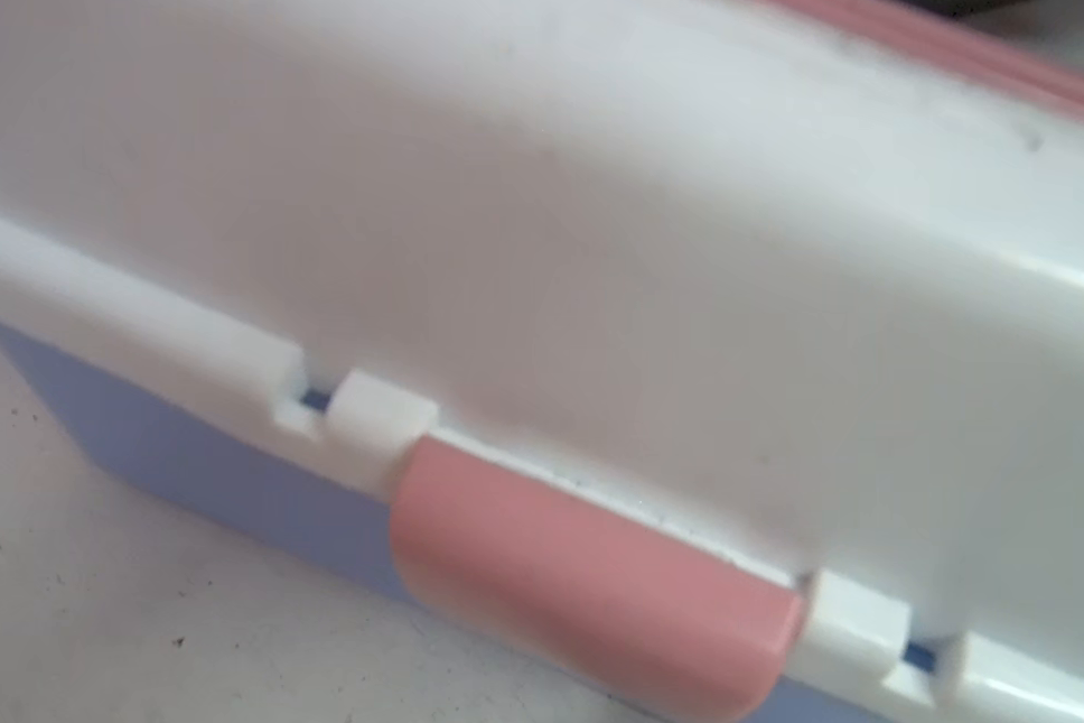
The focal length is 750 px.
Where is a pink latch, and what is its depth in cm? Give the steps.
Location: (591, 602)
Edges: (390, 505), (779, 675)
Size in the image = √((779 − 390)² + (675 − 505)²) = 425 px
True size ≈ 4.5 cm
Distance = focal length × true size ÷ size in the image = 750 × 4.5 ÷ 425 = 7.9 cm
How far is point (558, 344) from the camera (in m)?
0.073
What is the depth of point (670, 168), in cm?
6.0
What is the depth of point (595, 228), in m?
0.064
